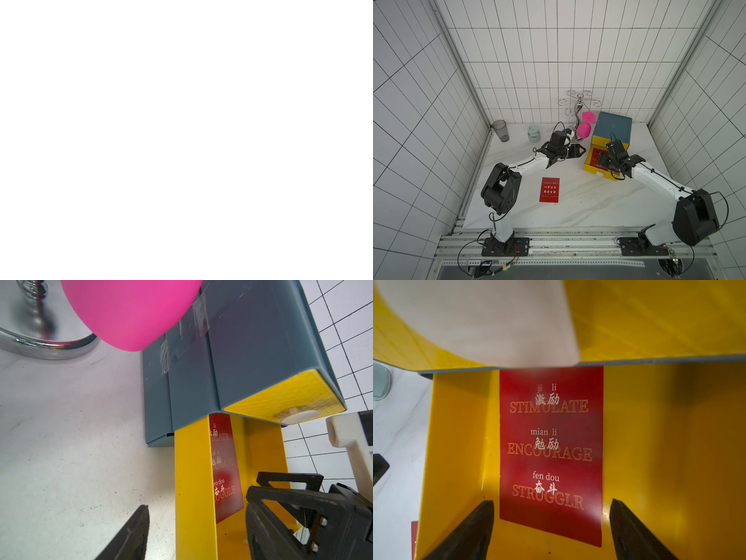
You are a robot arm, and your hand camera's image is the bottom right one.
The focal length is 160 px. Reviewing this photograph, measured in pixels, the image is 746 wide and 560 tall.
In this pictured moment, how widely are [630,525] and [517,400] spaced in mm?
124

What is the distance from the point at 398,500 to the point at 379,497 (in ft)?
0.198

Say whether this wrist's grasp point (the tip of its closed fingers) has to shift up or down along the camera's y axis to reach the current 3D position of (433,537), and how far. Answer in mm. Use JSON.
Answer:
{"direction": "down", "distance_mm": 35}

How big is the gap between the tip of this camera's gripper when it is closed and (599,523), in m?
0.053

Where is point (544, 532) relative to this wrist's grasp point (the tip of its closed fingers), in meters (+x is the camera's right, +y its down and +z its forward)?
(-0.011, 0.044, 0.046)

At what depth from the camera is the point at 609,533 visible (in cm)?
12.6

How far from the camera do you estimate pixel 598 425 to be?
0.423ft

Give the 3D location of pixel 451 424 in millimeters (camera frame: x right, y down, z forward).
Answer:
(-90, 4, 126)

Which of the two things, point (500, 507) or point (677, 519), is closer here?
point (677, 519)

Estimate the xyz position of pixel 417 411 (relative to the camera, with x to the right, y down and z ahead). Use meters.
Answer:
(-0.291, -0.016, 0.307)

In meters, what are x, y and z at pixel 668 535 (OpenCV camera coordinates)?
(0.077, 0.077, 0.115)

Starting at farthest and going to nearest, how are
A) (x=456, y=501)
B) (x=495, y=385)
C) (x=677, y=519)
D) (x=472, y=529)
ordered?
(x=495, y=385)
(x=456, y=501)
(x=677, y=519)
(x=472, y=529)

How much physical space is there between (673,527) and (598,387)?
0.108m

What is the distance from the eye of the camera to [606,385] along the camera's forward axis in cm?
13.1

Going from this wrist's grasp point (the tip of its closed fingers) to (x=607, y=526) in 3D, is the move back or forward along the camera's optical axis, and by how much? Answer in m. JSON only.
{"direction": "forward", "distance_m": 0.031}

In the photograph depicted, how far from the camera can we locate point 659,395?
0.120 meters

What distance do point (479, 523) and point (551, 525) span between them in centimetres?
7.8

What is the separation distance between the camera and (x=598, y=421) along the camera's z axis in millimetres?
129

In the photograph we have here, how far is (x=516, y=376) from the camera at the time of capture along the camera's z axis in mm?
153

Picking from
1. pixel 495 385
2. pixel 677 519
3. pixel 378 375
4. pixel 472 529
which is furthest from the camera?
pixel 378 375

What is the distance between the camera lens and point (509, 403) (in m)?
0.154

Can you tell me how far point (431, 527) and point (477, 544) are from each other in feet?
0.233

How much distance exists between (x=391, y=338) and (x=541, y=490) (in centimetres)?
13.2

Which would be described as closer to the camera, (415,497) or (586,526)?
(586,526)

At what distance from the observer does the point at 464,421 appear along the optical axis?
5.36 inches

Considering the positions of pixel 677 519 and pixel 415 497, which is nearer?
pixel 677 519

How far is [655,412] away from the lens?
0.121 meters
